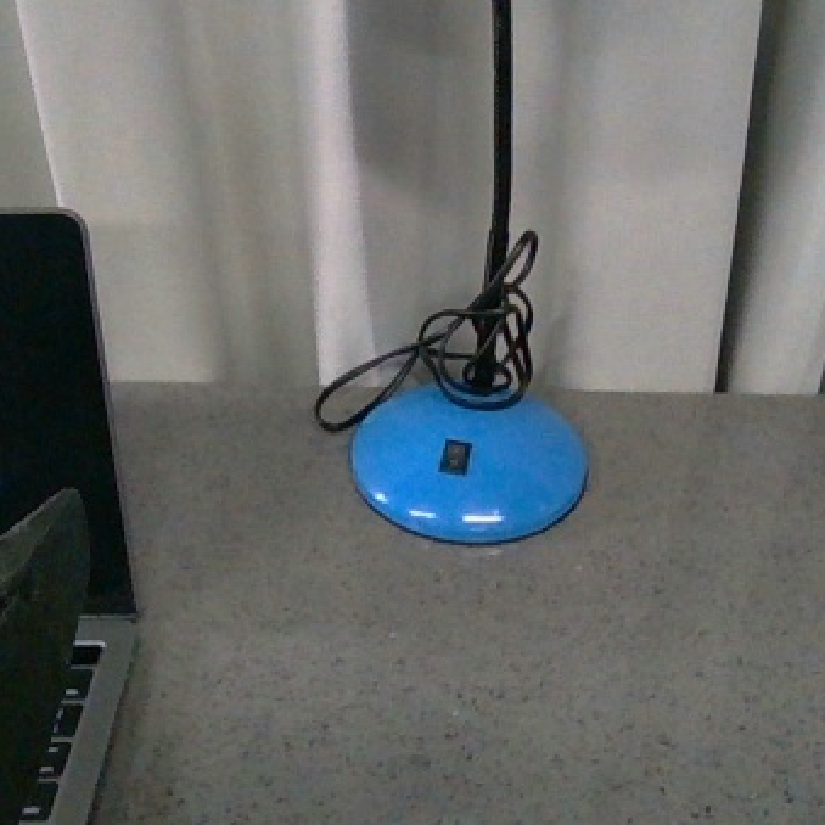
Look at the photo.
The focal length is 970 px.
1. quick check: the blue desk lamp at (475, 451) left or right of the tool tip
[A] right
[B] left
[A]
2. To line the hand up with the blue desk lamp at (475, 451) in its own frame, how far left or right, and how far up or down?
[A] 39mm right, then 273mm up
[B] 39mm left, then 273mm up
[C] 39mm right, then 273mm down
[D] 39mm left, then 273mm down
[C]
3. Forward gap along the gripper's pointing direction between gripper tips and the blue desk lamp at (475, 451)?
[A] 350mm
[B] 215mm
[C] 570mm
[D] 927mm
[A]
